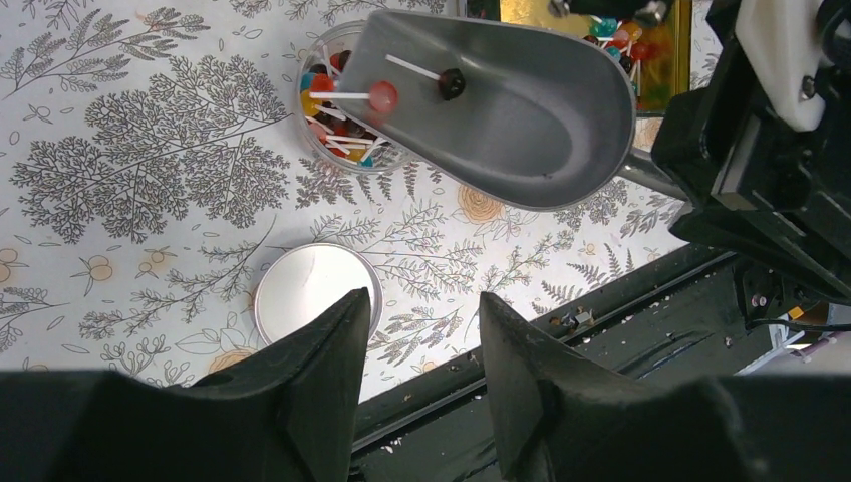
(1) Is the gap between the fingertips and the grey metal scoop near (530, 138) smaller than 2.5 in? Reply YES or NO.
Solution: NO.
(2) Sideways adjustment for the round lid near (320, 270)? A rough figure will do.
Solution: 7 cm to the left, roughly.
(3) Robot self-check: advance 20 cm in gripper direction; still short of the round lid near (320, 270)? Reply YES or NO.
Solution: NO.
